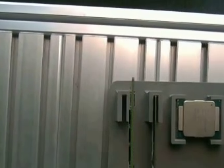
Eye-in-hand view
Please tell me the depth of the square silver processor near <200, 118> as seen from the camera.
Roughly 30.0 cm from the viewpoint.
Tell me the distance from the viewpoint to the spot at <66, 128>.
I'd say 32.0 cm.
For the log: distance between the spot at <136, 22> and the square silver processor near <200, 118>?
Approximately 14.3 cm.
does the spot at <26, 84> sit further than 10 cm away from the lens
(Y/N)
Y
